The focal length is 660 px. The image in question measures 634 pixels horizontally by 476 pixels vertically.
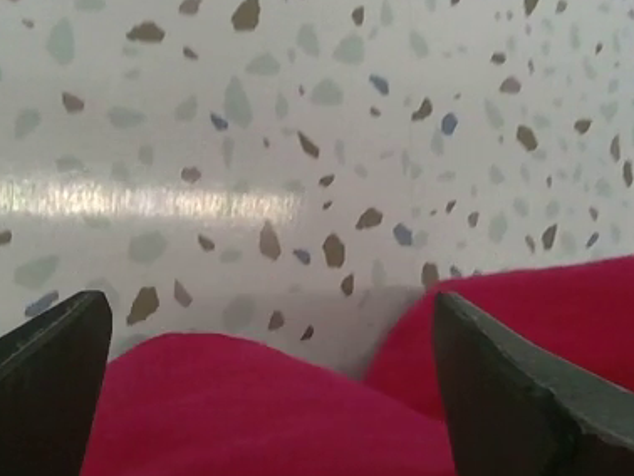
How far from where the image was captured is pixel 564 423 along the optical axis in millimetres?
81

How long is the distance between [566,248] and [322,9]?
242mm

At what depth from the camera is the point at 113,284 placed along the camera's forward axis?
12.07 inches

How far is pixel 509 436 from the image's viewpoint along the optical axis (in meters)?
0.098

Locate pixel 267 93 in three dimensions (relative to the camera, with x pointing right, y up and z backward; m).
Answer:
(-0.027, 0.079, -0.351)

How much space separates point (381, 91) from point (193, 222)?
0.469 ft

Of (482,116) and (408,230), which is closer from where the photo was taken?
(408,230)

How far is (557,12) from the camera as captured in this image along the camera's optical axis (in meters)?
0.475

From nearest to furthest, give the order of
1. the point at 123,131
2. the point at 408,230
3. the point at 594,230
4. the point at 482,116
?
1. the point at 123,131
2. the point at 408,230
3. the point at 482,116
4. the point at 594,230

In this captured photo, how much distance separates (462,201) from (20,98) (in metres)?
0.265

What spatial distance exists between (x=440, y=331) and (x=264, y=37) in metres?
0.251

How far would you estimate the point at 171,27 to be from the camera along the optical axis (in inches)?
12.77

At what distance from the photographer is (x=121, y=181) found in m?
0.310

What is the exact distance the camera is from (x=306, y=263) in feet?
1.179

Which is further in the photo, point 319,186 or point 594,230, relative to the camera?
point 594,230

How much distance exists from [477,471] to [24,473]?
0.247ft

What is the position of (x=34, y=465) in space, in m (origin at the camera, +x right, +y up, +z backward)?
(-0.046, -0.037, -0.108)

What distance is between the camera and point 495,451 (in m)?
0.105

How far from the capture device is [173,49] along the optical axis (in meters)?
0.325

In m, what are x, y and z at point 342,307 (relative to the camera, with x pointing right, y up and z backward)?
(0.014, -0.038, -0.371)

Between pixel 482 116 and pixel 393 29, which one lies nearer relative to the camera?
pixel 393 29

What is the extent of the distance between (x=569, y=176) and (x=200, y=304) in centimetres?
29.1

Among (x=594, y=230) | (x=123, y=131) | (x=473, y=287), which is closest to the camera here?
(x=123, y=131)
